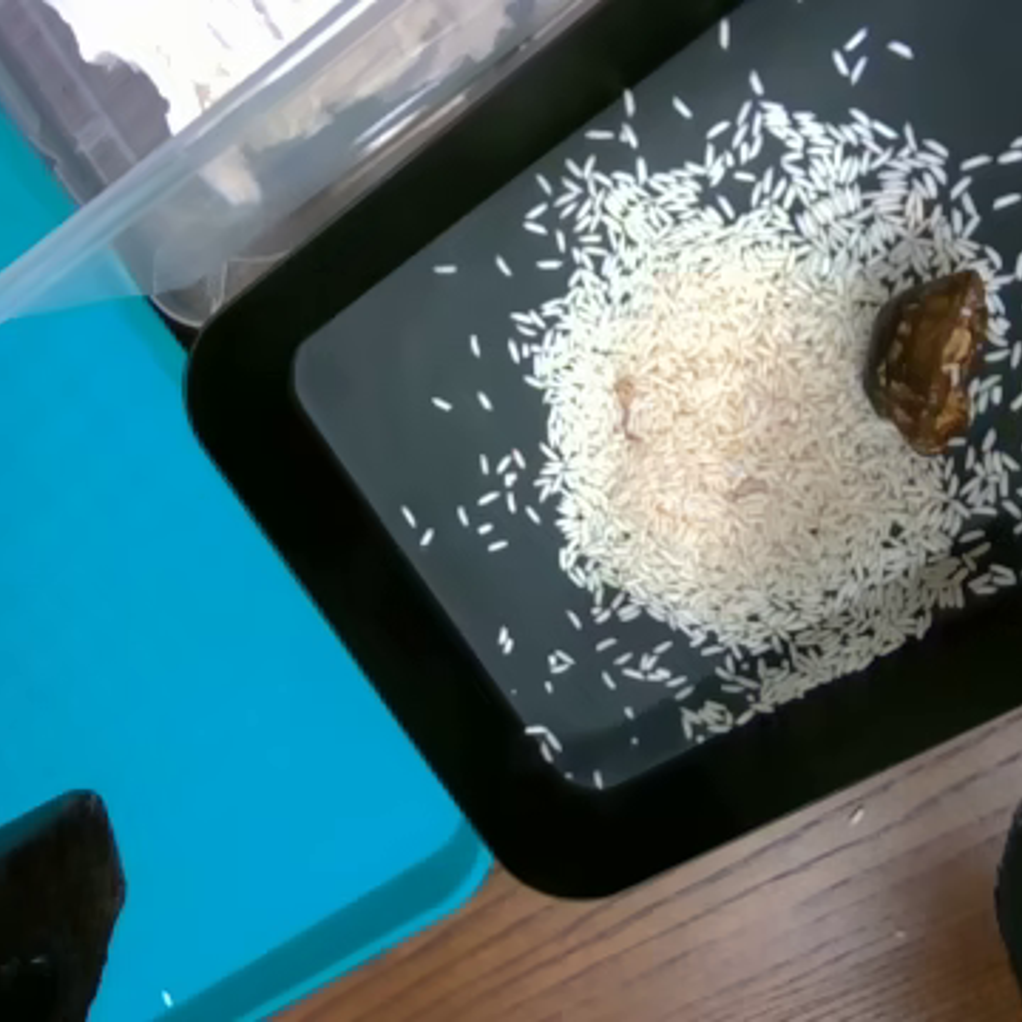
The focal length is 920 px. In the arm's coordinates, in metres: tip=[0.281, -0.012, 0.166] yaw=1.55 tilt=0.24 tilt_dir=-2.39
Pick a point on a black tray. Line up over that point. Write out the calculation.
Black tray: pixel (583, 838)
Spot straight below the gripper: (662, 481)
Error right in the picture ≈ -0.019 m
Error up in the picture ≈ -0.107 m
Picture right, in the arm's axes = (cos(yaw), sin(yaw)) = (cos(1.55), sin(1.55)) = (0.021, 1.000)
Picture up, in the arm's axes = (-sin(yaw), cos(yaw)) = (-1.000, 0.021)
Move = error right × picture right + error up × picture up = -0.019 × (0.021, 1.000) + (-0.107) × (-1.000, 0.021) = (0.107, -0.021) m
Goal = tip + move = (0.281, -0.012) + (0.107, -0.021) = (0.388, -0.033) m
Length of the move = √(0.107² + (-0.021)²) = 0.109 m
Lined up before moving (within 0.02 m)? 0.109 ≥ 0.02, so no
